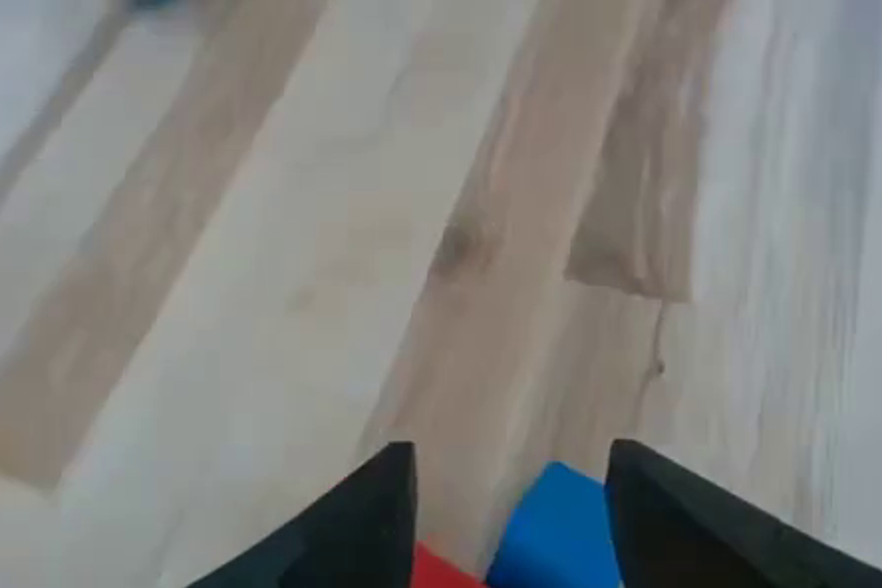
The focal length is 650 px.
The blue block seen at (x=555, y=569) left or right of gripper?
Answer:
right
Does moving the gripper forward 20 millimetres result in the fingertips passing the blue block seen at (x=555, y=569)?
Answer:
no
